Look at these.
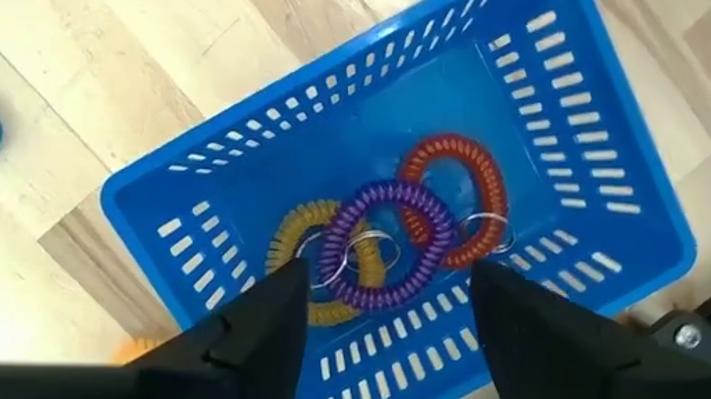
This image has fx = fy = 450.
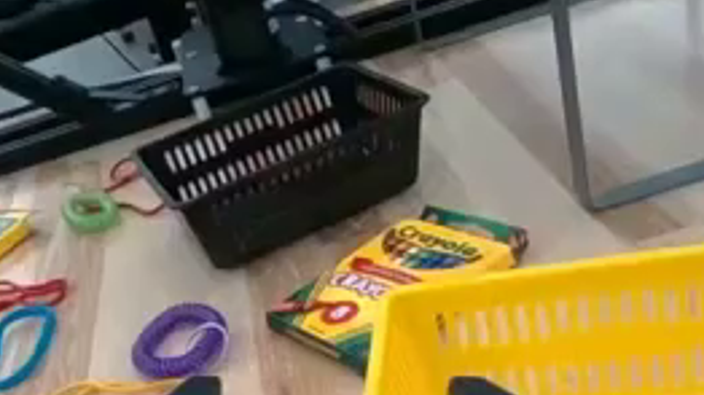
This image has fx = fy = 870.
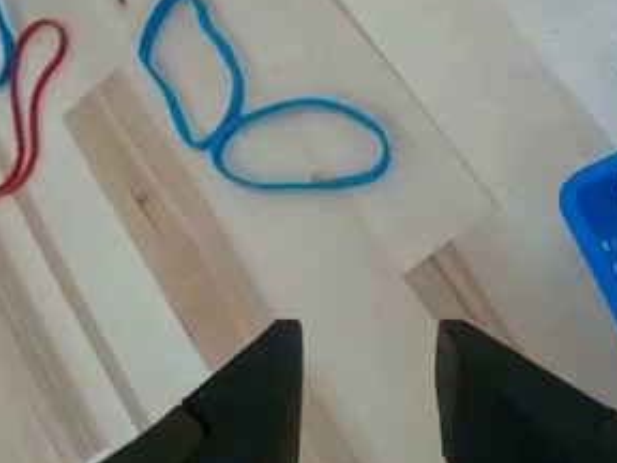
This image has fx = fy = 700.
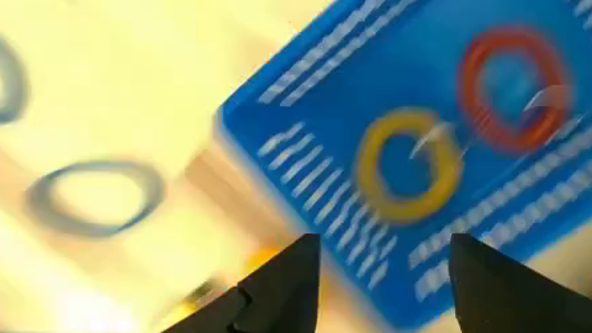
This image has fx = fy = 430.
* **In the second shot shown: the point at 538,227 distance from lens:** 44.9 cm.
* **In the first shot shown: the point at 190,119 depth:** 18.1 cm.
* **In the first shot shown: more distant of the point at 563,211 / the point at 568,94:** The point at 563,211.
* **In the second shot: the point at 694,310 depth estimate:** 30.7 cm.
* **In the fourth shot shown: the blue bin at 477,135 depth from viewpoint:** 19.2 cm.
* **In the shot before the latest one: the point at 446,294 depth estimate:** 25.7 cm.
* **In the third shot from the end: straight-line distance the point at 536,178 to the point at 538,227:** 5.3 cm.
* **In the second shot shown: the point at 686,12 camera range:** 66.2 cm.
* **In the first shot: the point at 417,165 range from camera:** 18.2 cm.
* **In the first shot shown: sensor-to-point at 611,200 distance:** 16.0 cm.
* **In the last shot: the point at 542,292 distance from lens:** 6.7 cm.
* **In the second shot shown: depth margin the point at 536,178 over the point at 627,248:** 8.1 cm.
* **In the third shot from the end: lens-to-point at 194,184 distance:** 55.3 cm.
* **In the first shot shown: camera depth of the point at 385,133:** 18.5 cm.
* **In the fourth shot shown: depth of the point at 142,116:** 23.4 cm.
